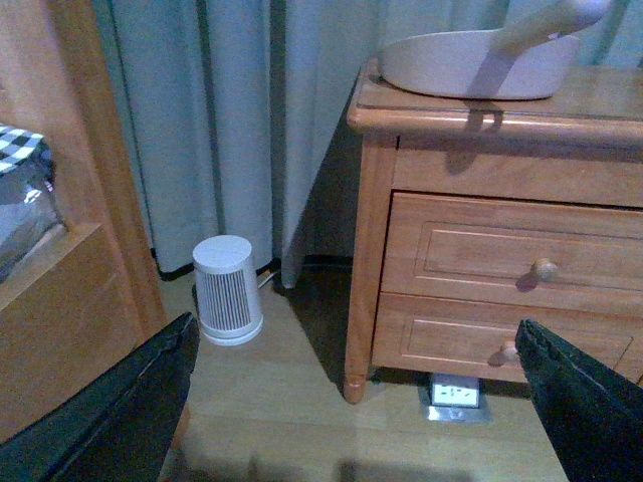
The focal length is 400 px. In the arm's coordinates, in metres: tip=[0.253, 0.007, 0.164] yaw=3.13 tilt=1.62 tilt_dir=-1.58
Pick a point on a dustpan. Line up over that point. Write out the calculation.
Dustpan: at (472, 65)
Where the gripper would land: below the image
Gap right in the image ≈ 0.142 m
Gap up in the image ≈ 0.359 m
Image right, in the arm's axes = (cos(yaw), sin(yaw)) = (cos(3.13), sin(3.13)) = (-1.000, 0.012)
Image up, in the arm's axes = (-sin(yaw), cos(yaw)) = (-0.012, -1.000)
Move = gap right × image right + gap up × image up = 0.142 × (-1.000, 0.012) + 0.359 × (-0.012, -1.000) = (-0.146, -0.357) m
Target = tip + move = (0.253, 0.007) + (-0.146, -0.357) = (0.107, -0.350) m
Distance to move = √((-0.146)² + (-0.357)²) = 0.386 m
Already lined up (within 0.02 m)? 0.386 ≥ 0.02, so no
